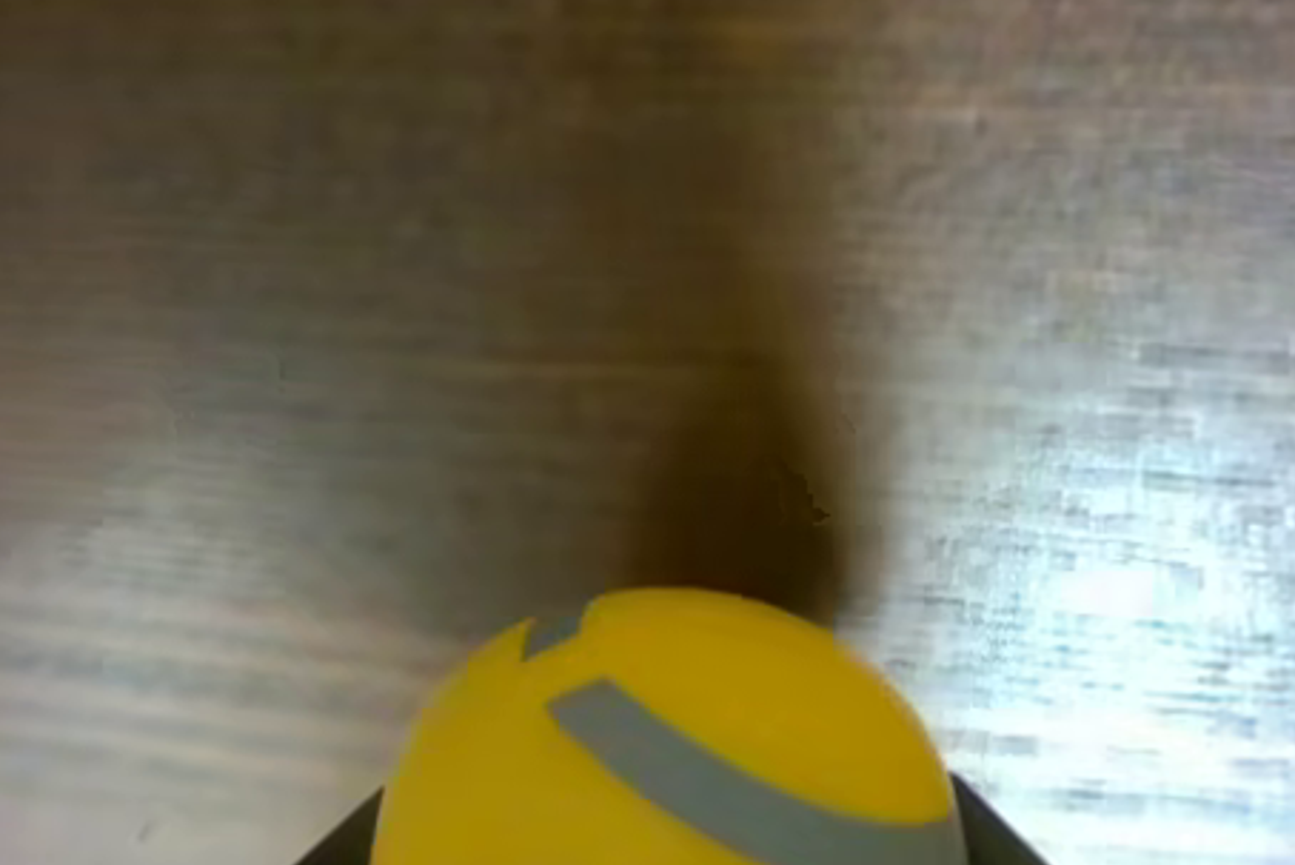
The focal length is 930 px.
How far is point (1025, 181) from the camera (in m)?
0.080
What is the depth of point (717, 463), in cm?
10.0
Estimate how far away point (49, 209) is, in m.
0.095
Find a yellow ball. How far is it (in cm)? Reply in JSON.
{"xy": [671, 829], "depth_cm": 6.3}
